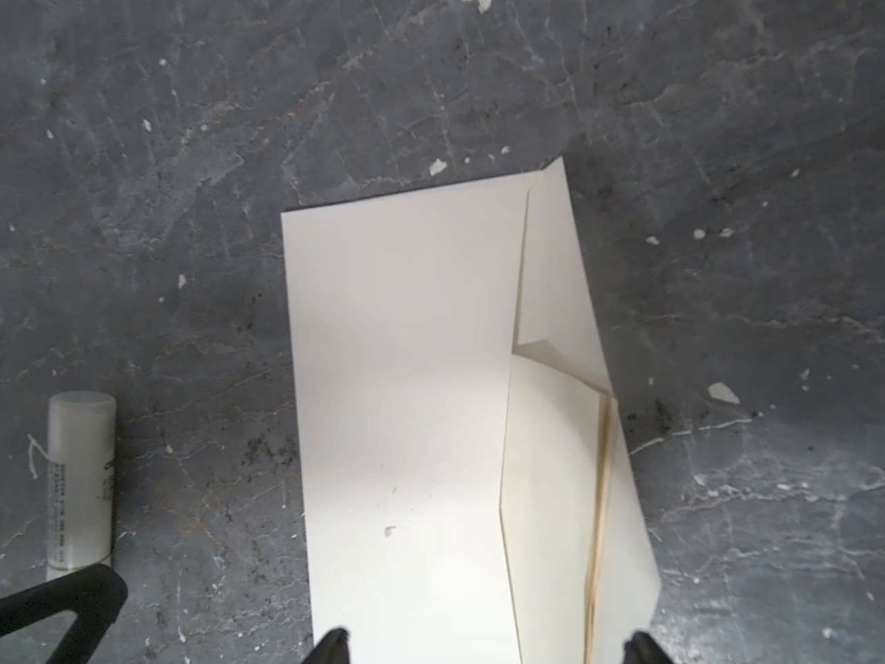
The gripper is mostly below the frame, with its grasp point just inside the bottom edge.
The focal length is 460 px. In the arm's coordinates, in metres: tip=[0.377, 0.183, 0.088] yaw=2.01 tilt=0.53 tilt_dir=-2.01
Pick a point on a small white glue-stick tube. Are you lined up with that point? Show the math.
Small white glue-stick tube: at (81, 412)
Where the gripper would land: (555, 526)
Offset right in the image ≈ -0.228 m
Offset up in the image ≈ 0.032 m
Image right, in the arm's axes = (cos(yaw), sin(yaw)) = (cos(2.01), sin(2.01)) = (-0.425, 0.905)
Image up, in the arm's axes = (-sin(yaw), cos(yaw)) = (-0.905, -0.425)
Move = offset right * image right + offset up * image up = -0.228 * (-0.425, 0.905) + 0.032 * (-0.905, -0.425) = (0.068, -0.220) m
Goal = tip + move = (0.377, 0.183) + (0.068, -0.220) = (0.445, -0.037) m
Length of the move = sqrt(0.068^2 + (-0.220)^2) = 0.230 m
Lined up (within 0.02 m)? 0.230 >= 0.02, so no
